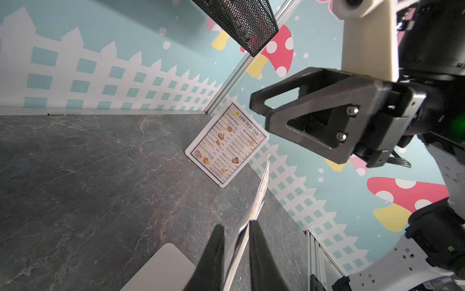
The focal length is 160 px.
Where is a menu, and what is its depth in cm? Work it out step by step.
Pixel: (235, 136)
Endpoints: (206, 170), (250, 119)
Span in pixels = sqrt((250 - 206)**2 + (170 - 119)**2) = 67 px
Real span ~ 20.2 cm
Depth = focal length * real span / span in pixels = 160 * 20.2 / 67 = 48.2 cm
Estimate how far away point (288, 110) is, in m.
0.122
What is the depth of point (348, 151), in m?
0.139
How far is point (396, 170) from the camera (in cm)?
59.9
